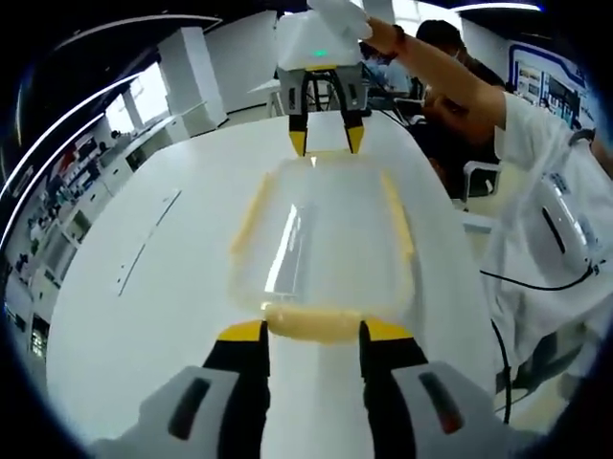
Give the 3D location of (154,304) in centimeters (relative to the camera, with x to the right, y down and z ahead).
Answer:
(-23.5, 11.4, 21.9)

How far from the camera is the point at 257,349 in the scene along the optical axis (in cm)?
7.7

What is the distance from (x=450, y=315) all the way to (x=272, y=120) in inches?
29.58

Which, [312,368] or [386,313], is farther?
[386,313]

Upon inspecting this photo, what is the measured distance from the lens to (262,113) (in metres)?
3.55

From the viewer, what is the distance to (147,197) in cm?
45.4

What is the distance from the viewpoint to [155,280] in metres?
0.25

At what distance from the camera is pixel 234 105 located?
3.81 m

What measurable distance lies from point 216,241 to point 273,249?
99 mm

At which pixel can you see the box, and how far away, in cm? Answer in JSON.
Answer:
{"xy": [326, 240], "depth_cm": 25.7}

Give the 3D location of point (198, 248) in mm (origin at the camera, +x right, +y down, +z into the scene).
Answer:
(-178, 31, 282)

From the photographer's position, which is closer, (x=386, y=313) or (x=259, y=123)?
(x=386, y=313)

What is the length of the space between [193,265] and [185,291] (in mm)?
43

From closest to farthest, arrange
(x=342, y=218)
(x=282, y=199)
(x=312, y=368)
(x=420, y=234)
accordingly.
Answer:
(x=312, y=368)
(x=420, y=234)
(x=342, y=218)
(x=282, y=199)

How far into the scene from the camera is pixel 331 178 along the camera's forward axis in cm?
34.4

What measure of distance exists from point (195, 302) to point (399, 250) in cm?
26.7

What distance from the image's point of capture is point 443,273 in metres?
0.20

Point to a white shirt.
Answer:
[522,234]

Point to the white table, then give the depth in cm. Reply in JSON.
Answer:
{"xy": [144, 287], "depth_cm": 24.1}

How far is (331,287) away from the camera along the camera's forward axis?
212 mm
